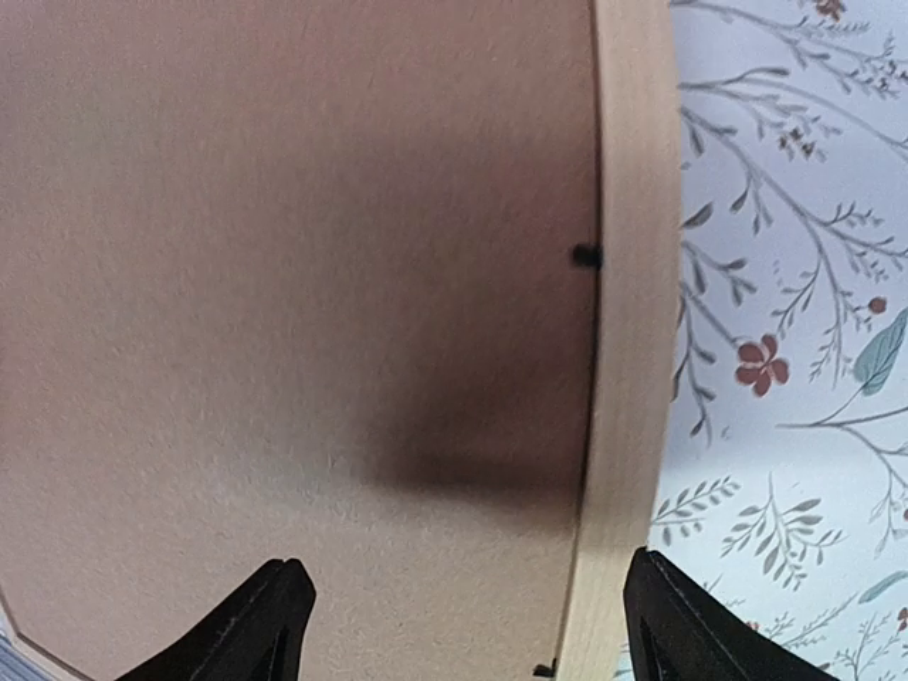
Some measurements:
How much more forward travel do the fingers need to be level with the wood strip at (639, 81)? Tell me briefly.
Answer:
0.05 m more.
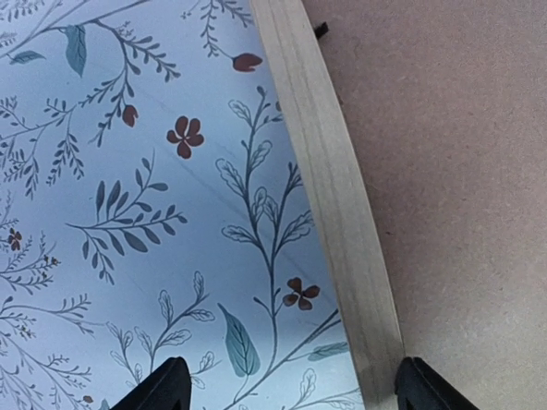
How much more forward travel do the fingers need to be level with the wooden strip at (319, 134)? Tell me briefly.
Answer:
0.03 m more.
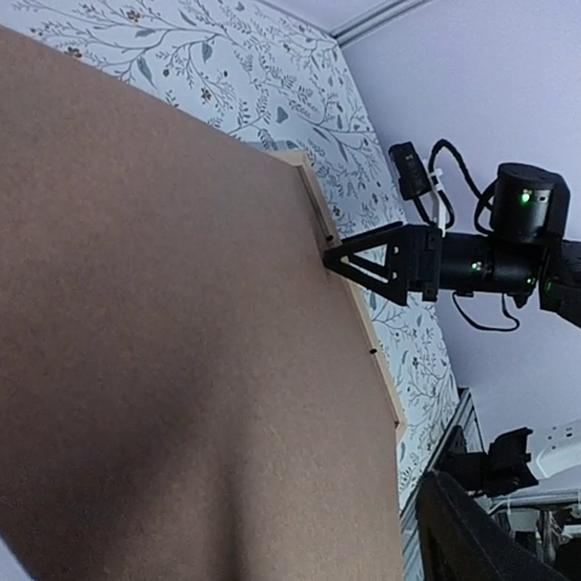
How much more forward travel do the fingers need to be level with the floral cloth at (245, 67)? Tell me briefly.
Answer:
0.42 m more.
